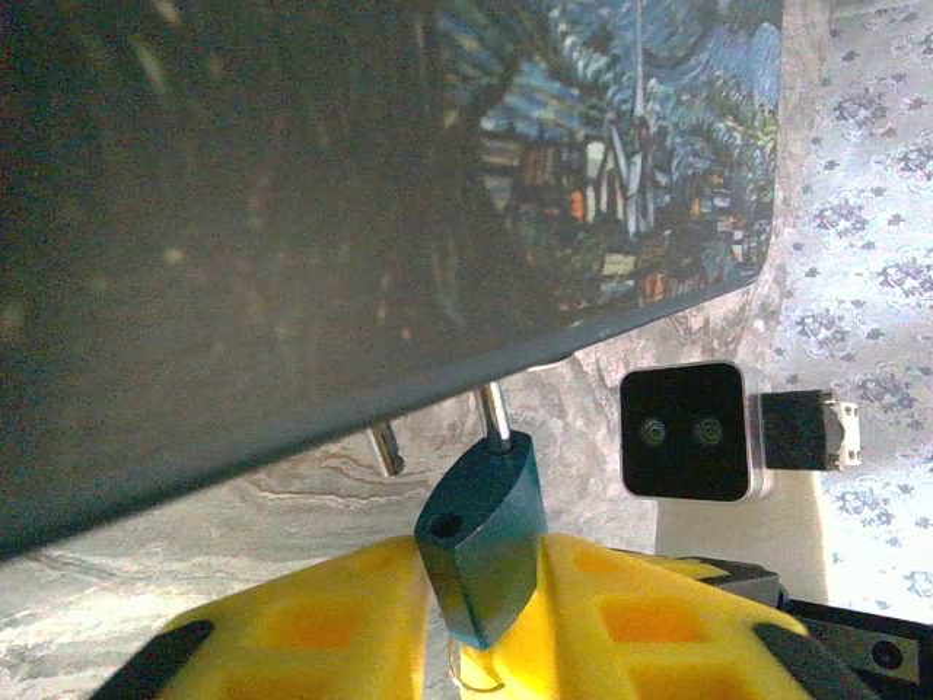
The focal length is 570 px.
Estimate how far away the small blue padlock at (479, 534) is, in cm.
8.9
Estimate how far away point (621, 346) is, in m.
0.270
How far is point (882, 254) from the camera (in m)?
0.574
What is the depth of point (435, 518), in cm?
8.6
